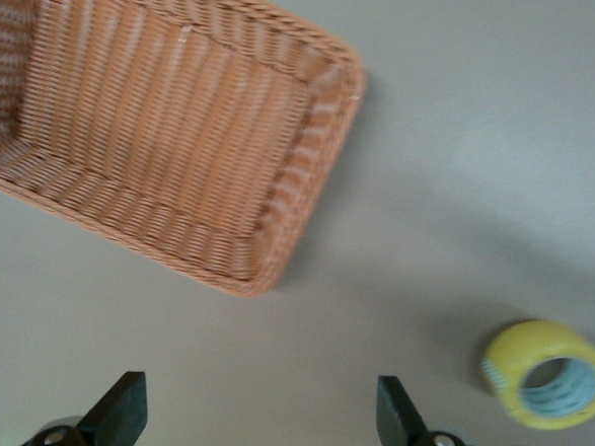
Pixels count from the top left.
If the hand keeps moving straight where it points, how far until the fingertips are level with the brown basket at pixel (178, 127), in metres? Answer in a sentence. The remaining forward travel before the fingers are even with the brown basket at pixel (178, 127) is 0.247 metres.
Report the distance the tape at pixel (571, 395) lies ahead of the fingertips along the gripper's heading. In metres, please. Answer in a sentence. To be level with the tape at pixel (571, 395), the gripper must still advance 0.262 metres.
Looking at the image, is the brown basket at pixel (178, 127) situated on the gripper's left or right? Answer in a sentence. In the photo, the brown basket at pixel (178, 127) is found to the left of the gripper.
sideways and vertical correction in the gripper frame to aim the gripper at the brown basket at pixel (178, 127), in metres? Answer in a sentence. In the gripper frame, pointing the fingers straight at the brown basket at pixel (178, 127) calls for a shift of 0.099 metres to the left and 0.163 metres up.
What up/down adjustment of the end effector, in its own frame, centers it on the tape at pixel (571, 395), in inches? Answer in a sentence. The up/down offset of the tape at pixel (571, 395) from the tool axis, in gripper coordinates, is 5.0 inches down.
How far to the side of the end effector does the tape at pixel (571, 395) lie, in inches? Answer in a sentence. For the fingers to line up with the tape at pixel (571, 395), the hand should shift 12.9 inches to the right.
